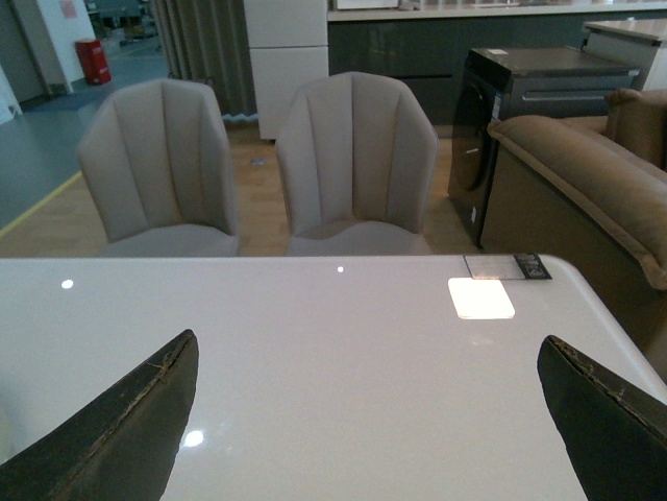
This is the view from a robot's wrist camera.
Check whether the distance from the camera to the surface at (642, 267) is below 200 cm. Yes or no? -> Yes
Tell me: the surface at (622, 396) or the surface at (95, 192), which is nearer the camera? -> surface at (622, 396)
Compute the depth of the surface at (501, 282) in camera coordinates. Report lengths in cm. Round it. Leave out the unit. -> 71
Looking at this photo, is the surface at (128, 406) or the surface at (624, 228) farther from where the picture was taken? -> surface at (624, 228)
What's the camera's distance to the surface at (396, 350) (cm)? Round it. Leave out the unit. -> 59
